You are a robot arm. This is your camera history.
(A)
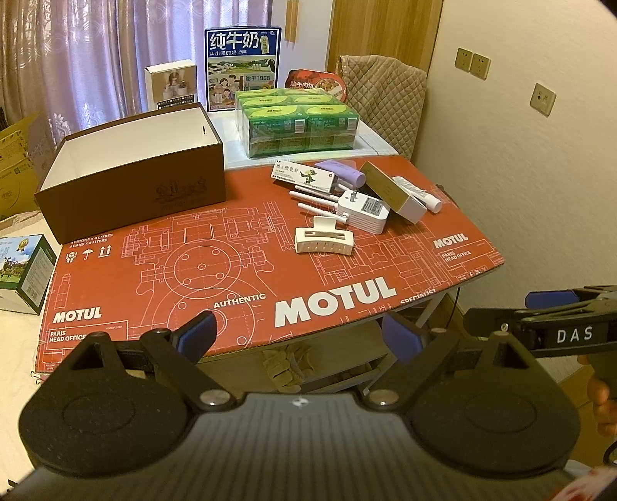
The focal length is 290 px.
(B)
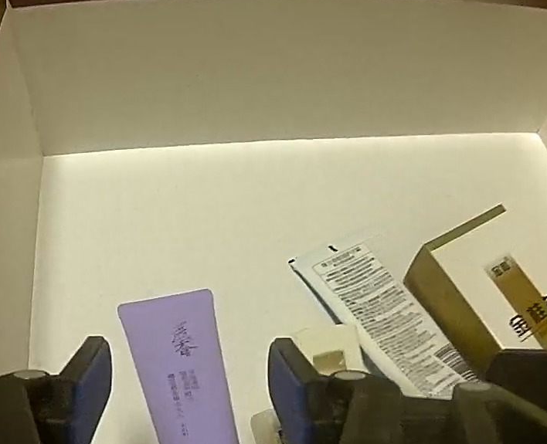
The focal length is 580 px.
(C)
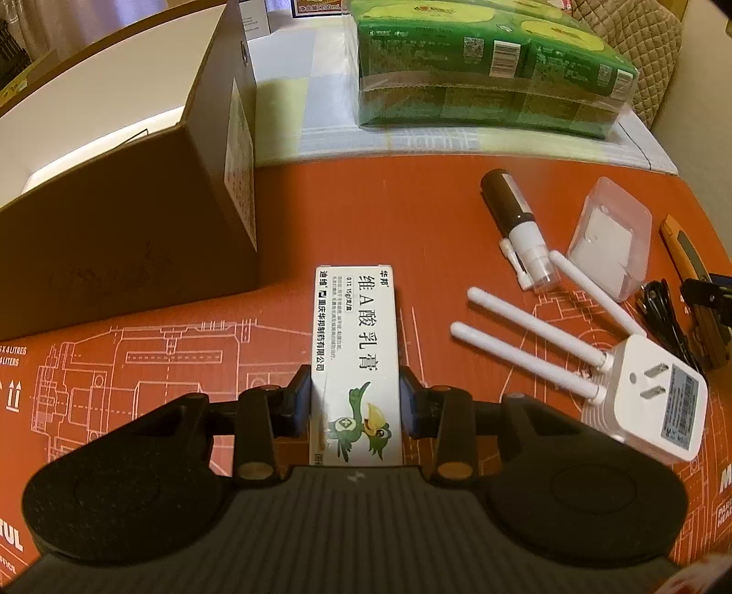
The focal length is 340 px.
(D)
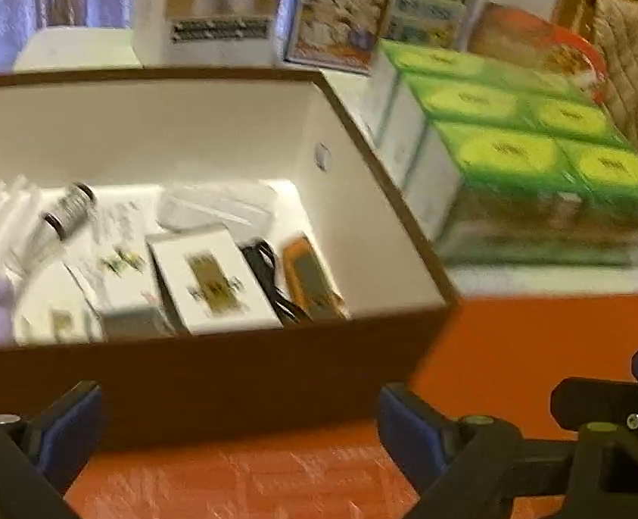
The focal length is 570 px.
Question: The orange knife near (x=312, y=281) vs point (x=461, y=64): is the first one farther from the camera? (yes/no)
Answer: no

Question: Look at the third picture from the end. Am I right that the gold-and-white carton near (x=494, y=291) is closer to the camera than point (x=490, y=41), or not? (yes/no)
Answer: yes

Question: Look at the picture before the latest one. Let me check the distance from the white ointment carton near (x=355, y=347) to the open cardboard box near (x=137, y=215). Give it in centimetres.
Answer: Roughly 11.1 centimetres.

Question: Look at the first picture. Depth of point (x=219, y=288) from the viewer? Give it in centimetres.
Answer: It's 37.7 centimetres away.

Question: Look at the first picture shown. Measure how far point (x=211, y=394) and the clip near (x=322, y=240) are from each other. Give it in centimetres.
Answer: It comes to 36.7 centimetres.

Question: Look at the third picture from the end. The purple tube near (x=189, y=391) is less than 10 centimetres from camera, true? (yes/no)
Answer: no

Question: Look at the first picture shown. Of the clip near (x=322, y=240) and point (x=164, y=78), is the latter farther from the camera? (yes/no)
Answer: yes

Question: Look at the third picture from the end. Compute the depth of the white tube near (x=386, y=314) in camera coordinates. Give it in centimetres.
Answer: I'd say 28.5 centimetres.

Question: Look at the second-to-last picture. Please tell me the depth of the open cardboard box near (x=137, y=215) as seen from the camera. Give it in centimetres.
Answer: 12.2 centimetres.

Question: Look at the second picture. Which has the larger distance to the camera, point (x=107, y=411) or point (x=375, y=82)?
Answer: Farther: point (x=375, y=82)

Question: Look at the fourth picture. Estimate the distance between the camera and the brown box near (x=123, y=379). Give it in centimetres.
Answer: Somewhere near 24.8 centimetres.

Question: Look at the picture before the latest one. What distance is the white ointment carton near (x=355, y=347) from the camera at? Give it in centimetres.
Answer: The white ointment carton near (x=355, y=347) sits about 14.6 centimetres away.

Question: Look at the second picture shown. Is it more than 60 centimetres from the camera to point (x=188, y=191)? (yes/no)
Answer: no

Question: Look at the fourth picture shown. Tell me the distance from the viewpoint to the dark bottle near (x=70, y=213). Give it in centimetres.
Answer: 40.4 centimetres or so.

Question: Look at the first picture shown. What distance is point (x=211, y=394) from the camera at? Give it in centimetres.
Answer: Estimated at 6.1 centimetres.

